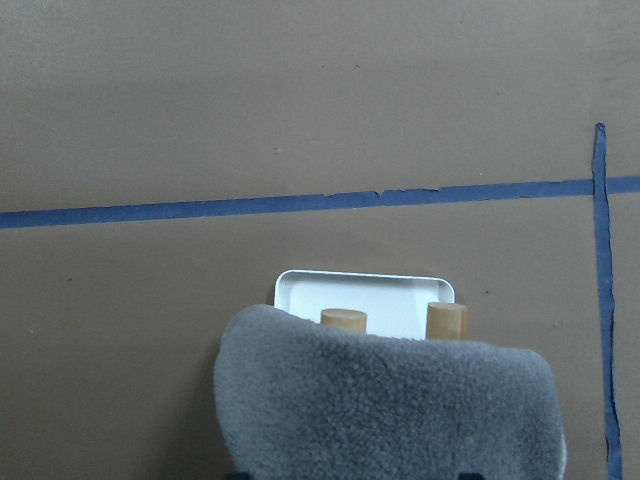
Query: What's the distance from my viewpoint to the surface at (280, 415)? Reply in plain English.
Result: The camera is 5.8 inches from the surface at (280, 415).
Query: Which is more close to camera, the surface at (584, 375) or the surface at (296, 415)? Reply in plain English.
Result: It's the surface at (296, 415).
Query: Give me the range from the camera to the surface at (84, 37). Reply in plain English.
Result: That's 11.3 inches.
Query: Based on this photo, what's the distance between the surface at (329, 414) and the surface at (296, 415)? Reply in plain English.
Result: Just about 0.4 inches.
